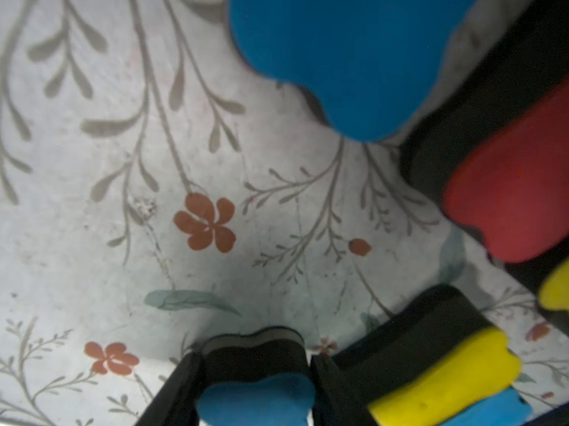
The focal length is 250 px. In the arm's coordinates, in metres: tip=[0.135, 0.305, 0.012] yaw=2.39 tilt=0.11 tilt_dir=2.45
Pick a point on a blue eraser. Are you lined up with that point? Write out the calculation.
Blue eraser: pixel (255, 408)
Spot straight below the gripper: (260, 366)
Offset right in the picture ≈ -0.003 m
Offset up in the picture ≈ 0.000 m
Picture right, in the arm's axes = (cos(yaw), sin(yaw)) = (cos(2.39), sin(2.39)) = (-0.731, 0.683)
Picture up, in the arm's axes = (-sin(yaw), cos(yaw)) = (-0.683, -0.731)
Move = offset right * picture right + offset up * picture up = -0.003 * (-0.731, 0.683) + 0.000 * (-0.683, -0.731) = (0.002, -0.002) m
Goal = tip + move = (0.135, 0.305) + (0.002, -0.002) = (0.137, 0.303) m
Length of the move = sqrt(0.002^2 + (-0.002)^2) = 0.003 m
Lined up (within 0.02 m)? 0.003 < 0.02, so yes
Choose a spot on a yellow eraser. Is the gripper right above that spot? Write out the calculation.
Yellow eraser: pixel (444, 383)
Spot straight below the gripper: (260, 366)
Offset right in the picture ≈ 0.062 m
Offset up in the picture ≈ 0.004 m
Picture right, in the arm's axes = (cos(yaw), sin(yaw)) = (cos(2.39), sin(2.39)) = (-0.731, 0.683)
Picture up, in the arm's axes = (-sin(yaw), cos(yaw)) = (-0.683, -0.731)
Move = offset right * picture right + offset up * picture up = 0.062 * (-0.731, 0.683) + 0.004 * (-0.683, -0.731) = (-0.048, 0.039) m
Goal = tip + move = (0.135, 0.305) + (-0.048, 0.039) = (0.087, 0.344) m
Length of the move = sqrt((-0.048)^2 + 0.039^2) = 0.062 m
Lined up (within 0.02 m)? 0.062 >= 0.02, so no
